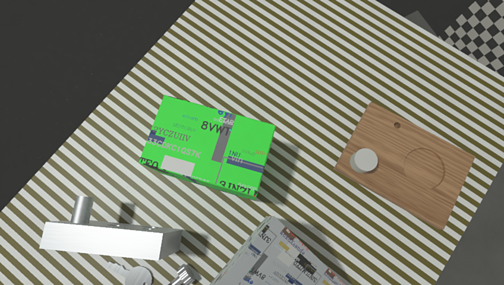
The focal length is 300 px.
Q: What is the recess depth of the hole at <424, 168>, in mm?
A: About 4 millimetres
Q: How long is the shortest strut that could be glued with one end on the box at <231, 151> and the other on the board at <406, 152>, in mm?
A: About 72 millimetres
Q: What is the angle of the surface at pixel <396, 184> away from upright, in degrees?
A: About 90°
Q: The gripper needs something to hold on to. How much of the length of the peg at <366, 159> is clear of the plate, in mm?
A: About 15 millimetres
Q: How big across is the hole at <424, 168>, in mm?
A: About 44 millimetres
